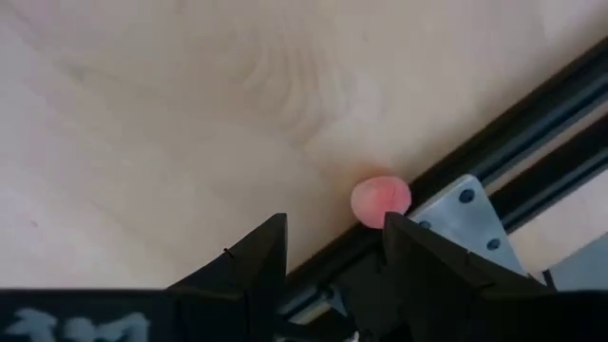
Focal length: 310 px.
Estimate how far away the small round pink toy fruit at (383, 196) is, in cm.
17.6
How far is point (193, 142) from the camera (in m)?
0.155
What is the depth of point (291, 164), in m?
0.176
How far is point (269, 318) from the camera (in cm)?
7.9
